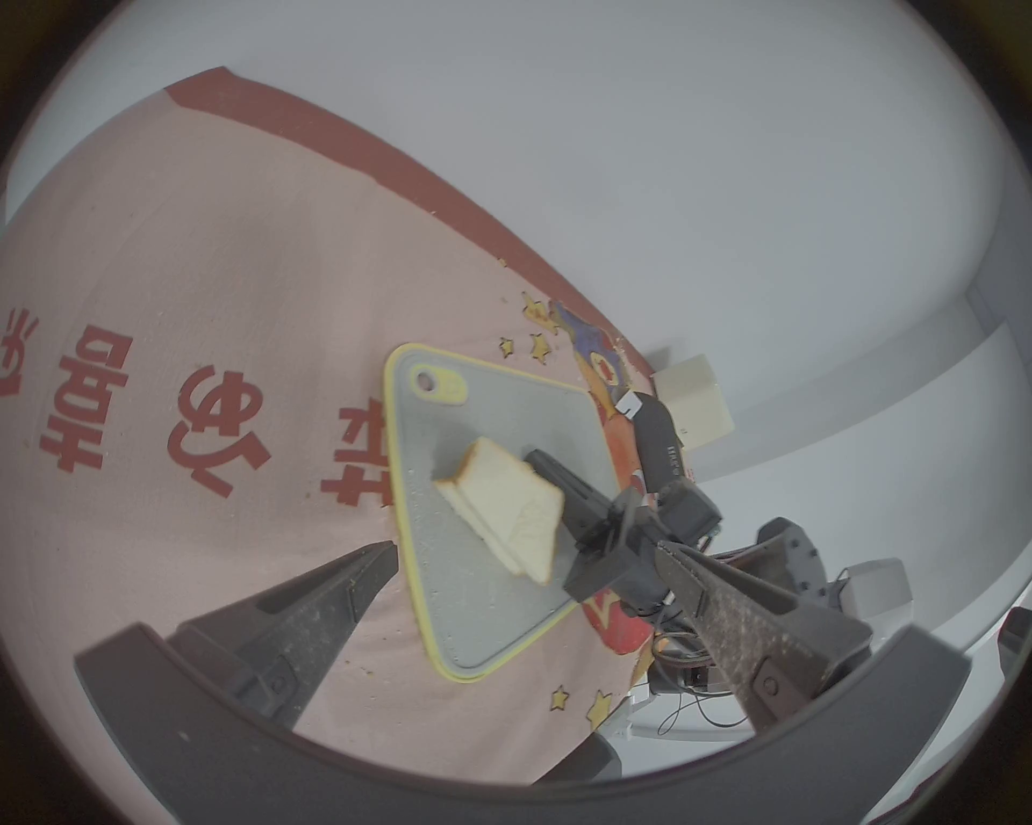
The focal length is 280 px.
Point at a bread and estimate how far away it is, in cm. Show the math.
Pixel: (503, 513)
Edge pixels: (483, 540), (544, 478)
Size in the image = sqrt((544 - 483)^2 + (540 - 478)^2) = 87 px
Real size: about 5.1 cm
Distance from the camera = focal length * real size / size in the image = 280 * 5.1 / 87 = 16.4 cm
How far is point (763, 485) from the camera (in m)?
1.015
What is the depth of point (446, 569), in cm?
13.3
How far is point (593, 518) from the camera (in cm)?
17.7
